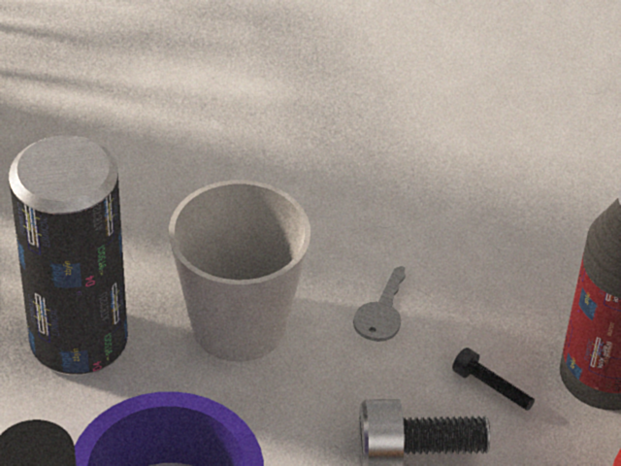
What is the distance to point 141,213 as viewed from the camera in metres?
1.07

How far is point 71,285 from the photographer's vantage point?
3.047ft

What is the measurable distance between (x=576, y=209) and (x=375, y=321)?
0.15 meters

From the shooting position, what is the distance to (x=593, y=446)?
967 millimetres

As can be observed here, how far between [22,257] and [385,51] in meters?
0.33

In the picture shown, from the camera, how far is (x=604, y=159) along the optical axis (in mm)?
1111

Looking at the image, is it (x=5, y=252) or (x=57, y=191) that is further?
(x=5, y=252)

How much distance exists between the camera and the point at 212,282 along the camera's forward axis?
3.071 ft

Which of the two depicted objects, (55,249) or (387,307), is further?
(387,307)

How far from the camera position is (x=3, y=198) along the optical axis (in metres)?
1.07

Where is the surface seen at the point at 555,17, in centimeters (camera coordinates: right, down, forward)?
(15.8, -13.9, 119.7)

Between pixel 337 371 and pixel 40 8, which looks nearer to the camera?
pixel 337 371

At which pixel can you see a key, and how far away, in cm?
(380, 313), 102.0 cm

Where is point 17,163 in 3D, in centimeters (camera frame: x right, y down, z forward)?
(-14.3, -3.4, 90.5)

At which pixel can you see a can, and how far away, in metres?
[70,252], 0.911 metres

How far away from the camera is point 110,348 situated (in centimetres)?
97.7

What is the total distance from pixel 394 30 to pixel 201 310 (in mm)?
297

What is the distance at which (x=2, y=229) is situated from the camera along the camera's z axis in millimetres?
1056
